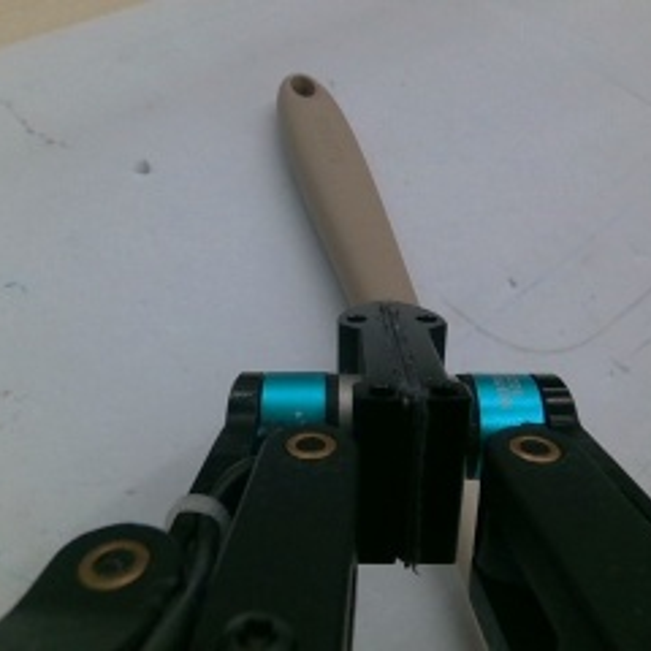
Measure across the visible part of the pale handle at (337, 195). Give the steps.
Actual size ≈ 2.2 cm
Opposite edges: (306, 207), (372, 182)
Apparent size = sqrt((372 - 306)^2 + (207 - 182)^2) = 71 px
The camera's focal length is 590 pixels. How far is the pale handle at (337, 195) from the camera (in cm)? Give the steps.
Depth = focal length * actual size / apparent size = 590 * 2.2 / 71 = 18.3 cm
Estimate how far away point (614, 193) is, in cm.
21.2
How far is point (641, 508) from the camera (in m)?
0.06
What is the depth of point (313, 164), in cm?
19.1
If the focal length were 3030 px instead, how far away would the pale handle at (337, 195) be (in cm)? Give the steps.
Depth = focal length * actual size / apparent size = 3030 * 2.2 / 71 = 93.9 cm
